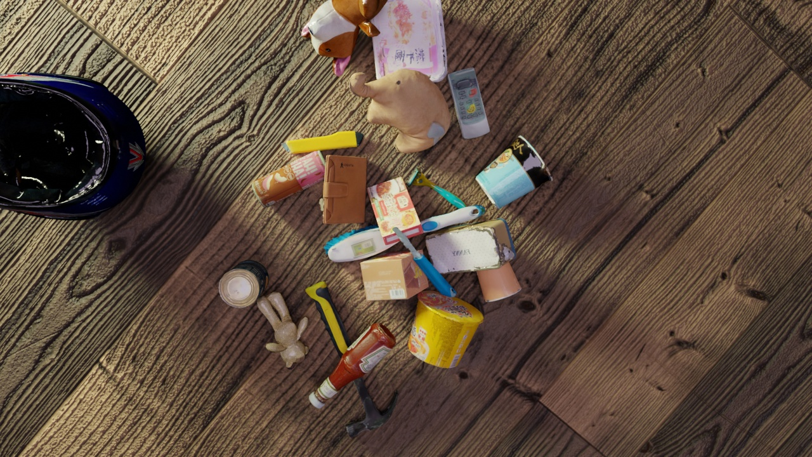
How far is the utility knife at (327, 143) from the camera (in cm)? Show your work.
Edges: (282, 147), (362, 137)
Actual span across the line of sight ~ 15.8 cm
Span in pixels = sqrt((362 - 282)**2 + (147 - 137)**2) = 81 px
Focal length ~ 580 px
Distance = focal length * actual span / span in pixels = 580 * 15.8 / 81 = 113.1 cm
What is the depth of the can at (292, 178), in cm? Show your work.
Edges: (255, 196), (324, 161)
Actual span across the line of sight ~ 14.9 cm
Span in pixels = sqrt((324 - 255)**2 + (196 - 161)**2) = 77 px
Distance = focal length * actual span / span in pixels = 580 * 14.9 / 77 = 112.2 cm
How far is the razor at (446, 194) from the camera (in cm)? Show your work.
Edges: (412, 172), (462, 208)
Actual span across the line of sight ~ 12.3 cm
Span in pixels = sqrt((462 - 412)**2 + (208 - 172)**2) = 62 px
Distance = focal length * actual span / span in pixels = 580 * 12.3 / 62 = 115.1 cm
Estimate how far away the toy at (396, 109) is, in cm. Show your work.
Edges: (352, 92), (442, 92)
Actual span across the line of sight ~ 16.5 cm
Span in pixels = 442 - 352 = 90 px
Distance = focal length * actual span / span in pixels = 580 * 16.5 / 90 = 106.3 cm
